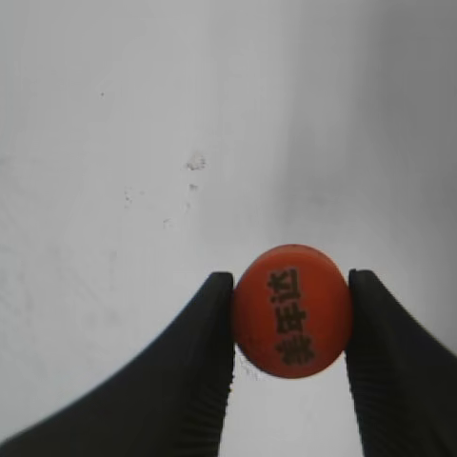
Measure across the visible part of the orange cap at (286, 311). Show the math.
Actual size ≈ 2.7 cm
Edges: (232, 311), (351, 311)
Size in the image = 351 − 232 = 119 px
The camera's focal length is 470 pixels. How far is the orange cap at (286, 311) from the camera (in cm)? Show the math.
Distance from the camera = focal length × actual size ÷ size in the image = 470 × 2.7 ÷ 119 = 10.7 cm
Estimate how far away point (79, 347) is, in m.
0.196
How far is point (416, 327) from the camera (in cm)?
9.0
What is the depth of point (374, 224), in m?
0.173
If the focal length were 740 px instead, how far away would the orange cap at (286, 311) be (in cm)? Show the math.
Distance from the camera = focal length × actual size ÷ size in the image = 740 × 2.7 ÷ 119 = 16.8 cm
